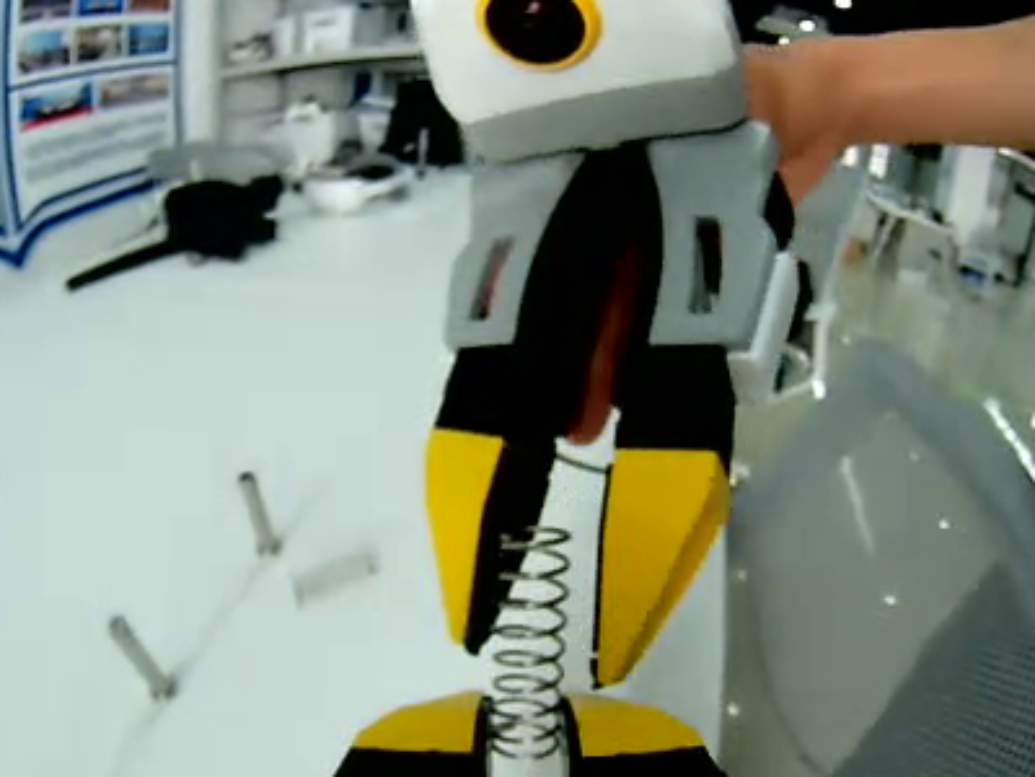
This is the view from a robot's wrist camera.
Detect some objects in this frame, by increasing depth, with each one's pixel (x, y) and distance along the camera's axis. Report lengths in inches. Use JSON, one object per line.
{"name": "gray mesh chair", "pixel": [241, 159], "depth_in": 48.7}
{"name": "white storage box", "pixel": [337, 29], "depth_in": 77.4}
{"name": "white storage box", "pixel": [285, 32], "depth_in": 78.6}

